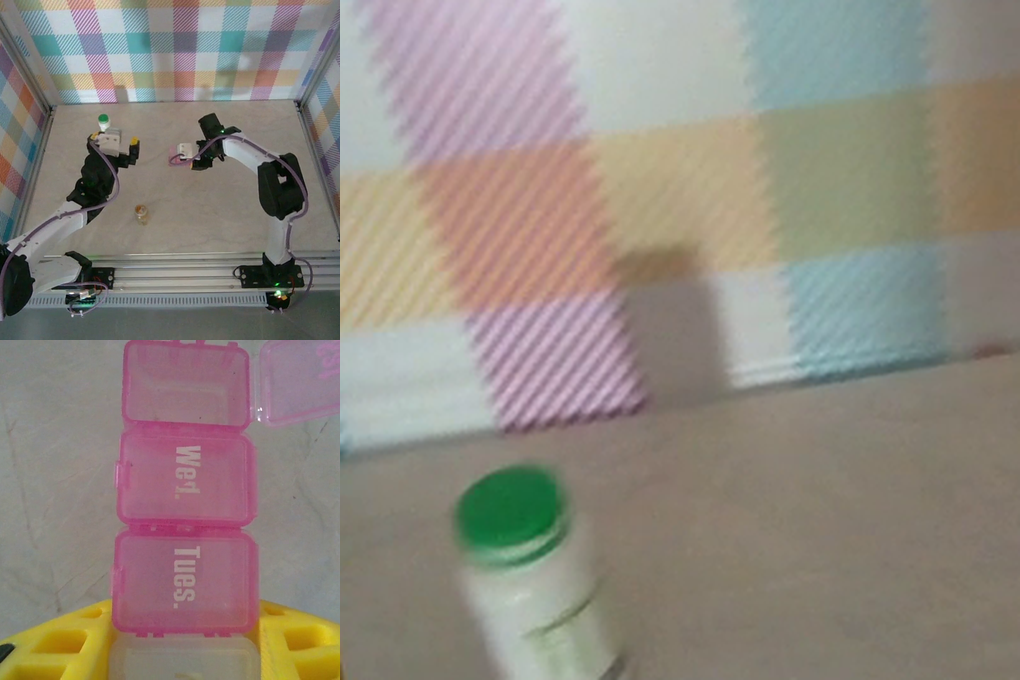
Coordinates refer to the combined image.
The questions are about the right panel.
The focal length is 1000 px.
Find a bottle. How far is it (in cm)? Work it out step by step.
Position in the image: (544, 605)
Edge pixels: (475, 620), (598, 579)
Apparent span = sqrt((598 - 475)^2 + (620 - 579)^2) = 130 px
True span ≈ 4.6 cm
Distance = focal length * true span / apparent span = 1000 * 4.6 / 130 = 35.4 cm
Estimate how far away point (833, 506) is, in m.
0.492
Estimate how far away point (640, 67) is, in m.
0.488
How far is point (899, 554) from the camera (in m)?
0.460
